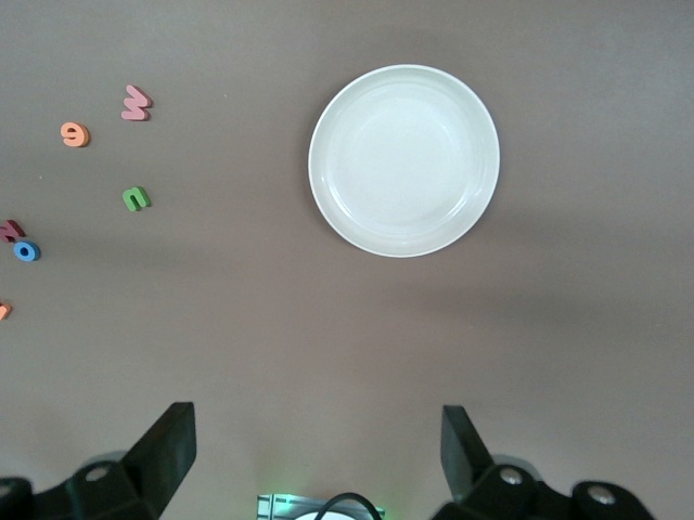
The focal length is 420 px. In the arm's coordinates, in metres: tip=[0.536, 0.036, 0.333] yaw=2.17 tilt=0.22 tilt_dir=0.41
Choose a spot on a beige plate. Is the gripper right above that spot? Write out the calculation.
Beige plate: at (405, 160)
Spot straight below the gripper: (348, 220)
Offset right in the picture ≈ 0.062 m
Offset up in the picture ≈ 0.064 m
Picture right, in the arm's axes = (cos(yaw), sin(yaw)) = (cos(2.17), sin(2.17)) = (-0.564, 0.826)
Picture up, in the arm's axes = (-sin(yaw), cos(yaw)) = (-0.826, -0.564)
Move = offset right × picture right + offset up × picture up = 0.062 × (-0.564, 0.826) + 0.064 × (-0.826, -0.564) = (-0.088, 0.015) m
Goal = tip + move = (0.536, 0.036) + (-0.088, 0.015) = (0.448, 0.051) m
Distance to move = √((-0.088)² + 0.015²) = 0.089 m
Lined up (within 0.02 m)? 0.089 ≥ 0.02, so no
